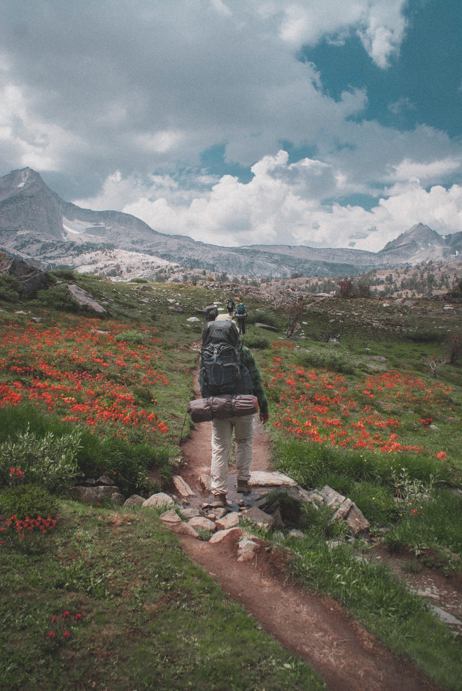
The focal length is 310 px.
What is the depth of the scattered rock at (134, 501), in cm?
591.8
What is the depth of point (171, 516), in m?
5.434
